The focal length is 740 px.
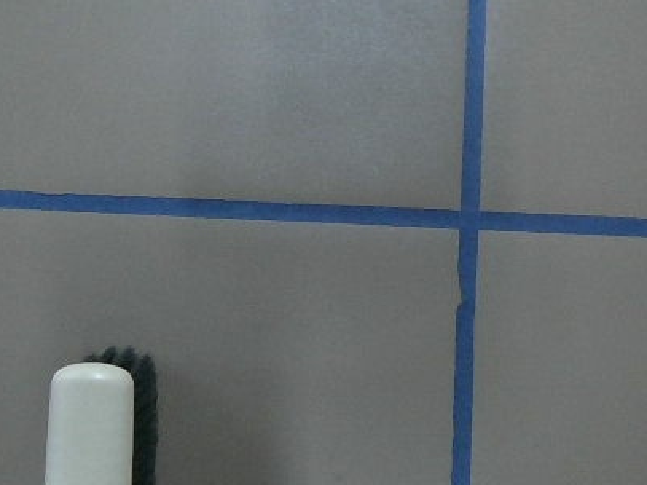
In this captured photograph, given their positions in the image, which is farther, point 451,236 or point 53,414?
point 451,236

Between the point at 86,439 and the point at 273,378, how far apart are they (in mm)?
100

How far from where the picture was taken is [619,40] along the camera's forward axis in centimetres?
40.4

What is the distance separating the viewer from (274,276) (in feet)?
1.289

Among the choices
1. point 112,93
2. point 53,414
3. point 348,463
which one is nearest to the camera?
point 53,414

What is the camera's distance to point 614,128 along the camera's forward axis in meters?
0.398

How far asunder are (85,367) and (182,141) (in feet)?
0.443

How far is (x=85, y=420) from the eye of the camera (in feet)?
1.090

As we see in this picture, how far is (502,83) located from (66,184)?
0.797ft

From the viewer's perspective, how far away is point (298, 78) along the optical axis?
40.4 centimetres

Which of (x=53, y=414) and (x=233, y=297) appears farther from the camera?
(x=233, y=297)

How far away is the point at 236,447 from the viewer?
38.3cm

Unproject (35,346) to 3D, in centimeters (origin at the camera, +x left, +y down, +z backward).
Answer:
(15.5, 5.6, -39.1)

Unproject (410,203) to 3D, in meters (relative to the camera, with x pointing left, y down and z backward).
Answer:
(-0.046, -0.021, -0.396)

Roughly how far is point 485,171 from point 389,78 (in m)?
0.072

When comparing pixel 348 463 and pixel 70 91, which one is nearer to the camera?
pixel 348 463

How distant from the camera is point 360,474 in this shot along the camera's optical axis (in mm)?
380

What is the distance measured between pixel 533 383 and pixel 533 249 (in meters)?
0.070

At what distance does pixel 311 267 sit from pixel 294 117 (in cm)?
8.2

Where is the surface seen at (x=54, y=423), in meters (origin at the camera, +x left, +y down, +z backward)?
(0.123, 0.083, -0.330)

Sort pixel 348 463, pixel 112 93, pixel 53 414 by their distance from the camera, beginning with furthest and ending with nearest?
1. pixel 112 93
2. pixel 348 463
3. pixel 53 414

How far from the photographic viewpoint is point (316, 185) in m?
0.398

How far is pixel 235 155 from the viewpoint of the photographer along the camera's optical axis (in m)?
0.401
